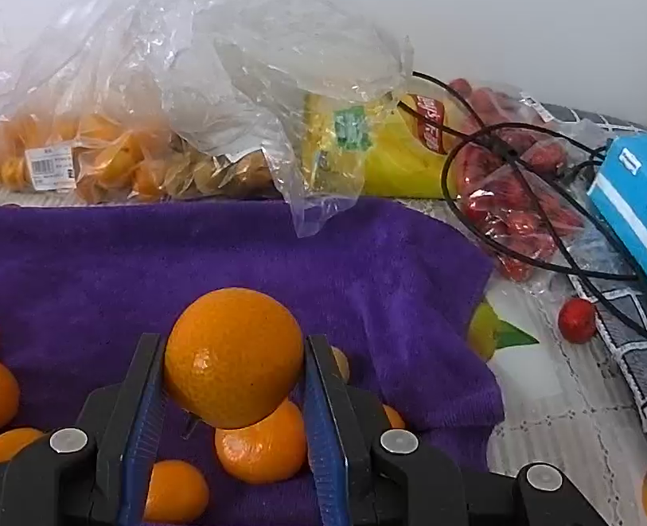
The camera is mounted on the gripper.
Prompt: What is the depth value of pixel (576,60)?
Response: Seen from the camera, pixel (576,60) lies at a depth of 0.424 m.

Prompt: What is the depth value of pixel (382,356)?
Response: Seen from the camera, pixel (382,356) lies at a depth of 0.250 m.

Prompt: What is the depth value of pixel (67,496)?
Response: Seen from the camera, pixel (67,496) lies at a depth of 0.063 m.

